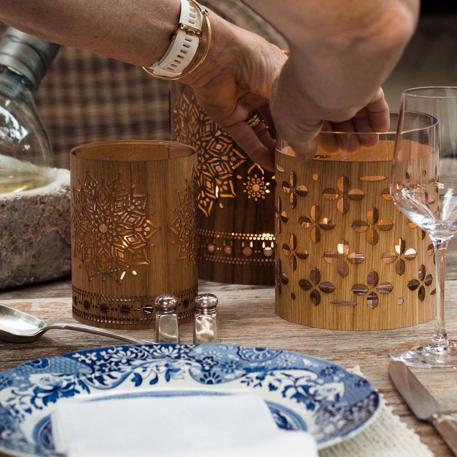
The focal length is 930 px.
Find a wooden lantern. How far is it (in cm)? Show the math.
Position in the image: (227, 199)
Edges: (187, 85), (254, 283)
Apparent size = √((254 - 187)² + (283 - 85)²) = 209 px
True size ≈ 22.0 cm
Distance = focal length · true size / apparent size = 930 · 22.0 / 209 = 97.9 cm
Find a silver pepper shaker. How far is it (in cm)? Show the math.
Position in the image: (206, 319)
Edges: (205, 342), (206, 293)
Apparent size = √((206 - 205)² + (342 - 293)²) = 49 px
True size ≈ 4.3 cm
Distance = focal length · true size / apparent size = 930 · 4.3 / 49 = 81.6 cm
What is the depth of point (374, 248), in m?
0.841
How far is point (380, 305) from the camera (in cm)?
85.1
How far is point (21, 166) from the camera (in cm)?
100.3
